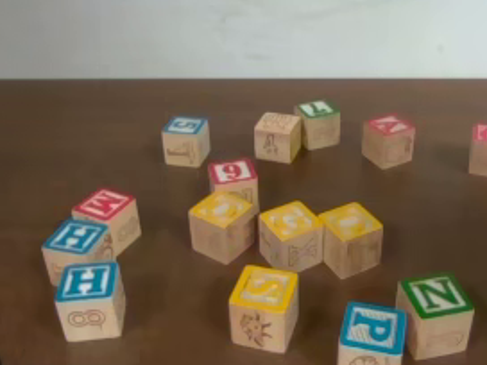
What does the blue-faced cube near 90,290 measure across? around 3.4 centimeters
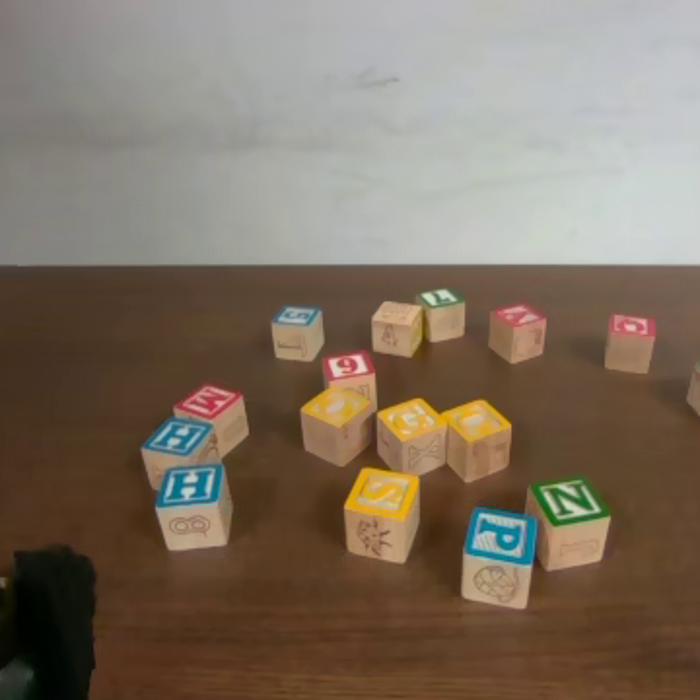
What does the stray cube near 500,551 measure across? around 2.8 centimeters
